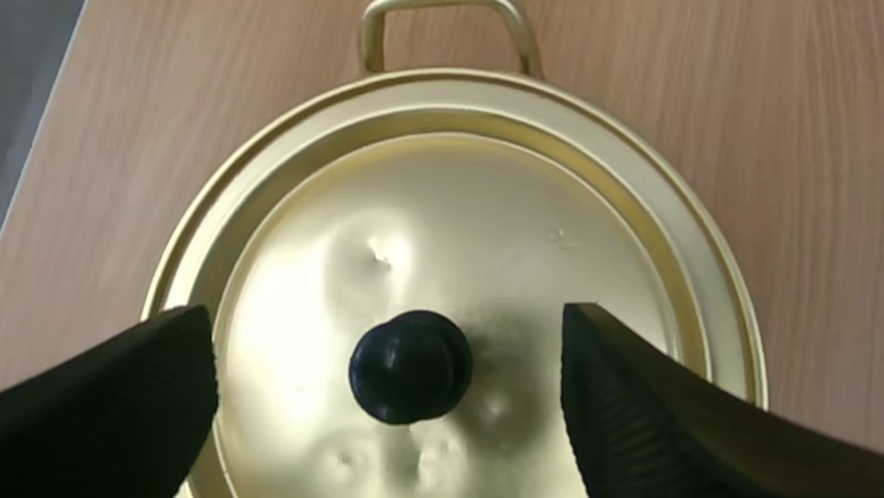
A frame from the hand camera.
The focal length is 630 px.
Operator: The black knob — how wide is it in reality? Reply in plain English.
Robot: Probably around 1.2 inches.
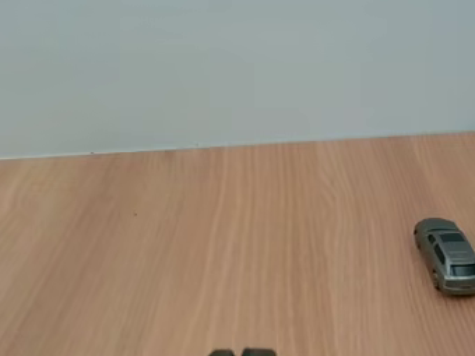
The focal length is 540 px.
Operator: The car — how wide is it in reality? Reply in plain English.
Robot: Probably around 1.1 inches.
